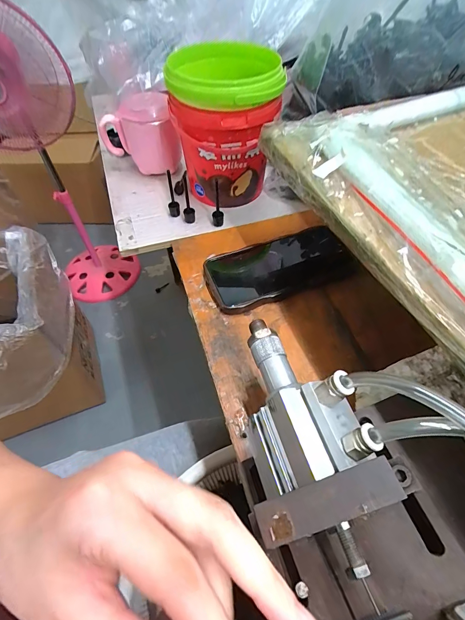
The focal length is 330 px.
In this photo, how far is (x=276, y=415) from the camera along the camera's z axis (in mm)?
197

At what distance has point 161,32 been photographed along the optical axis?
1.756ft

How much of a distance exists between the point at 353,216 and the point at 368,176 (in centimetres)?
3.2

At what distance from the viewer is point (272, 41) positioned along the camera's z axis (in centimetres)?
43.7

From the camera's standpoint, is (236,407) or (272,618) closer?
(272,618)

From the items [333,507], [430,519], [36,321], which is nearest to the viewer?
[333,507]

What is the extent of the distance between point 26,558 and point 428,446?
0.222 meters

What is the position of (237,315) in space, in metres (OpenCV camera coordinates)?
(0.005, 0.006, 0.342)

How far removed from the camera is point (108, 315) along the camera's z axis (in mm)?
1220

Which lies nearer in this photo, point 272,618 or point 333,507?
point 272,618

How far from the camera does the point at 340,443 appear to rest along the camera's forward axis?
17.9 cm

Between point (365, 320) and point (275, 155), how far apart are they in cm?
18.4

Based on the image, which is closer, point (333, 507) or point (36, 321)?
point (333, 507)

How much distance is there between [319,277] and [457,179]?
14.8cm

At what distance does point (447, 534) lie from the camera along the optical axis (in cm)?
19.0

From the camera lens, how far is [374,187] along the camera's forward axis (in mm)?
226

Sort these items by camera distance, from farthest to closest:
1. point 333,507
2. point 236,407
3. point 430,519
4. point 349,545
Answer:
point 236,407 > point 430,519 > point 349,545 > point 333,507

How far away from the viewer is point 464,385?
237 millimetres

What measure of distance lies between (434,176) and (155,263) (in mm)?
1224

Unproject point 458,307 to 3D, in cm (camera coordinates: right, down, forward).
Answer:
(11.9, -0.1, 17.2)

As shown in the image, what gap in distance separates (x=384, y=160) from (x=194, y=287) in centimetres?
21.7

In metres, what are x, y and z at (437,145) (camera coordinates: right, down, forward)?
(0.174, -0.140, 0.277)

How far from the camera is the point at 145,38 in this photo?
0.533m
